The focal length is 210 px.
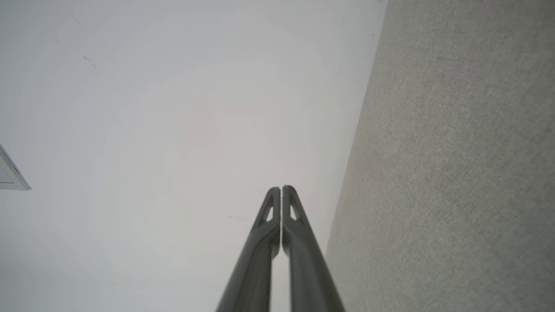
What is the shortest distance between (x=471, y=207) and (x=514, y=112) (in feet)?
0.229

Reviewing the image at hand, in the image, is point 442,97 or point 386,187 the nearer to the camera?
point 442,97

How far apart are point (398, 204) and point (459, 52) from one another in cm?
15.8

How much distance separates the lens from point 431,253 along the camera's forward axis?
0.618ft

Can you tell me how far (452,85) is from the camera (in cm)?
17.2

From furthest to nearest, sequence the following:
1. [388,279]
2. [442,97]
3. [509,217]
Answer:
[388,279]
[442,97]
[509,217]

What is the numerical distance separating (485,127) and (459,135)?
21mm

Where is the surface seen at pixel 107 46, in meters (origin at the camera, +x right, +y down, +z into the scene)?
(-0.352, -0.227, 0.434)

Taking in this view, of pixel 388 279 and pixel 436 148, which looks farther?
pixel 388 279

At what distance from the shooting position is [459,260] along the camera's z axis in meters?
0.160

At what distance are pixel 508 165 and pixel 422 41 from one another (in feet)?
0.490

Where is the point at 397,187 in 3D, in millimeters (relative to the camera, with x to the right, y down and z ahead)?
(139, 37, 245)

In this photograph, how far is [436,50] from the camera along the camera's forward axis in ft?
0.629

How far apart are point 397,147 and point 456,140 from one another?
0.273 feet

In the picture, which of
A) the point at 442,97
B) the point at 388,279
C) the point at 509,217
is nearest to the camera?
the point at 509,217

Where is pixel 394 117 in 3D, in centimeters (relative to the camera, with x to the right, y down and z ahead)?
(14.5, -4.6, 26.3)

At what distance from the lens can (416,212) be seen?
8.26 inches

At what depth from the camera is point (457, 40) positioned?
0.168m

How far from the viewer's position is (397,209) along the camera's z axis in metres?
0.243

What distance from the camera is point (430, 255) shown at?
0.189 m

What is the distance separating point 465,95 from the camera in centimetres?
15.9

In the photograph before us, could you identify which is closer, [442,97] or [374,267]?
[442,97]

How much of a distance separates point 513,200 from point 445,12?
16.5 centimetres
